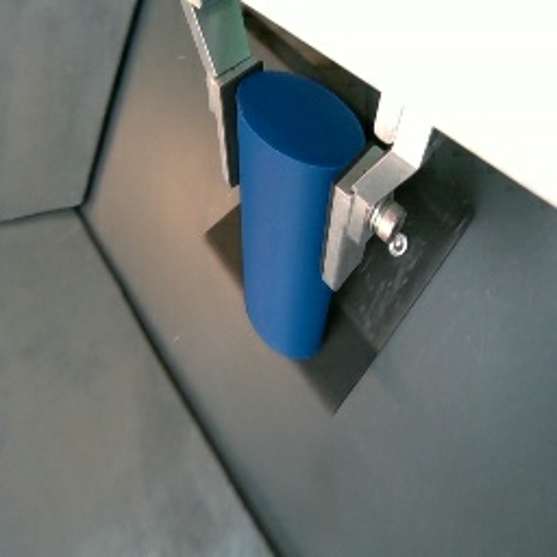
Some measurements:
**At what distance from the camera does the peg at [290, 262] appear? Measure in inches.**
5.5 inches

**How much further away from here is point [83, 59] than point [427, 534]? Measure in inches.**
3.8 inches

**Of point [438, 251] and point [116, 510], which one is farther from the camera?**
Point [116, 510]

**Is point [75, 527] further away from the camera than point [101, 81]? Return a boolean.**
False

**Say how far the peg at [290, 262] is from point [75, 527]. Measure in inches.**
10.0 inches

